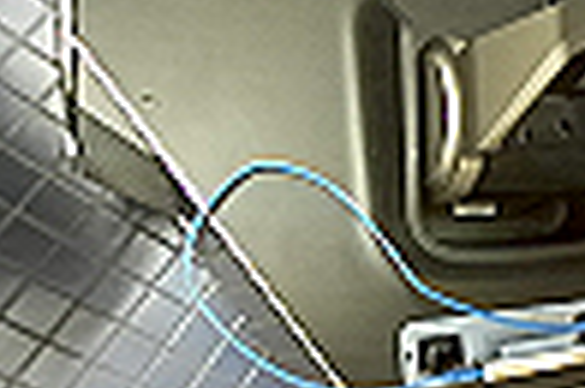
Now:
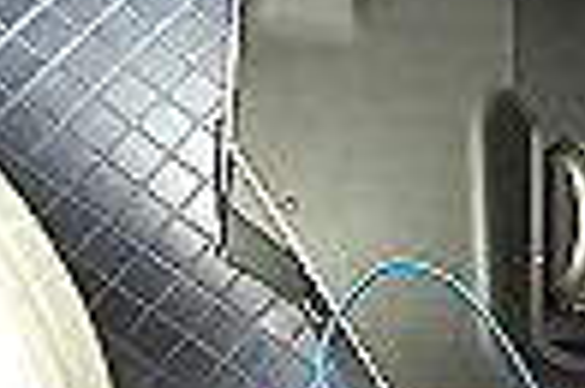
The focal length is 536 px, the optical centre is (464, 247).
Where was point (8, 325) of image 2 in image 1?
out of view
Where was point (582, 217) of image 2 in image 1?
[451, 112]
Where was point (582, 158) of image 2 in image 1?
[450, 52]
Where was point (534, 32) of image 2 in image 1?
out of view
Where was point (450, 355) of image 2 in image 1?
[331, 253]
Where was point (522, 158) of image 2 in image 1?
[391, 55]
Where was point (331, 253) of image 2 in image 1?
[196, 151]
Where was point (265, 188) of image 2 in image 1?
[117, 85]
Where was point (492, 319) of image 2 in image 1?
[366, 217]
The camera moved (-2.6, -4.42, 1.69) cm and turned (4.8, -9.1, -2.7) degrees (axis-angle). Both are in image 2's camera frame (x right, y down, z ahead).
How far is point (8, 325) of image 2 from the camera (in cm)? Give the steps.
In image 1: out of view, so can't triangulate
Depth by eye ≈ 23.0 cm
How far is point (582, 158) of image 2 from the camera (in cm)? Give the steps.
In image 1: (450, 52)
Lens distortion: small
With the camera's turn undone = (450, 52) rotated by (-4.8, 9.1, 2.7) degrees = (543, 101)
Disparity in y = 101 - 158 = -57 px
Pixels from centre = 101 - 247 = -146 px
Depth = (focal length × move down - pixels from centre × move ahead) / disparity = (536 × (-4.42) - (-146) × 1.69) / (-57) = (-2369.12 - (-246.74)) / (-57) = -2122.38 / (-57) = 37.2 cm
